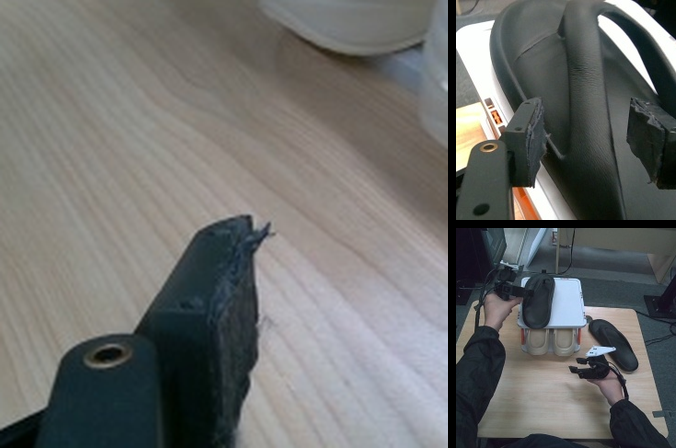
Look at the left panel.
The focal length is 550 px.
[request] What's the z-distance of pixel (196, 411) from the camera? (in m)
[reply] 0.076m
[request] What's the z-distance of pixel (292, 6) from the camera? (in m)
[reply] 0.212m
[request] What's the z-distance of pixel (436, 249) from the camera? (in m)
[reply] 0.176m
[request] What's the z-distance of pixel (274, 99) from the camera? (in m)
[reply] 0.242m
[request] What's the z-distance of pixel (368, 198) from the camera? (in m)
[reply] 0.197m
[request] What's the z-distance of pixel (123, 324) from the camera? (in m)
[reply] 0.198m
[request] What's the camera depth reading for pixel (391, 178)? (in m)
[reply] 0.199m
